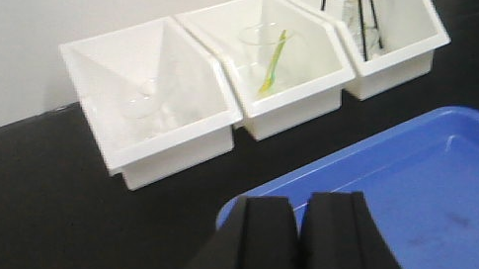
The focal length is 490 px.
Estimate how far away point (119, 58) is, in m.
0.687
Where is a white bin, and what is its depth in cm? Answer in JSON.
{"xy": [159, 105], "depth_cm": 67.0}
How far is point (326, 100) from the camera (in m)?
0.638
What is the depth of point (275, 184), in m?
0.493
